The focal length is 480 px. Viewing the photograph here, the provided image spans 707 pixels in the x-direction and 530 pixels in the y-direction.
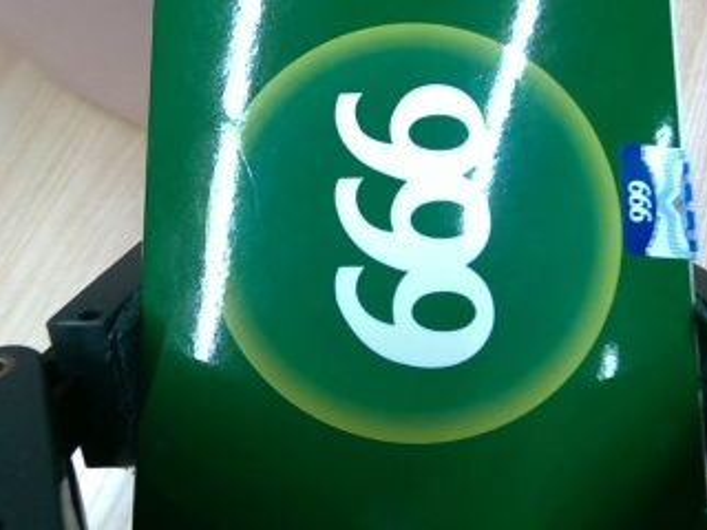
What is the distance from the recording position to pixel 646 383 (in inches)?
2.79

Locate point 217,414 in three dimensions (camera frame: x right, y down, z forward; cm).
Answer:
(-2.0, 2.2, 7.2)

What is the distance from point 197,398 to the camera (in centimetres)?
7.2

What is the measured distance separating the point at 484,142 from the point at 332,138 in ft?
0.08

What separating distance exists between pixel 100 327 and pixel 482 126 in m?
0.06

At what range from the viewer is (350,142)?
0.07 metres

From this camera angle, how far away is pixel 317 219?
0.242 ft

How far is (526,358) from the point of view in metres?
0.07

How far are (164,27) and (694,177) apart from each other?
0.669 ft

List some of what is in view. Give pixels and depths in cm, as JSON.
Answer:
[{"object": "green box", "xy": [412, 266], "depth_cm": 7.3}]

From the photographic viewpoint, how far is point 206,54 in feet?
0.25

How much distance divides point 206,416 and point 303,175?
39 mm

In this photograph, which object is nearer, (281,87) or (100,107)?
(281,87)

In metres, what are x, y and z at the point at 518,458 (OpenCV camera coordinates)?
(0.024, 0.029, 0.070)

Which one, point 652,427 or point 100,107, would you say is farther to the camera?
point 100,107

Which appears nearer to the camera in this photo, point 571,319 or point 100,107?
point 571,319

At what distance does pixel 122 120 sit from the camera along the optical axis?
23.1 cm

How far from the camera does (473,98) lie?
0.07 metres
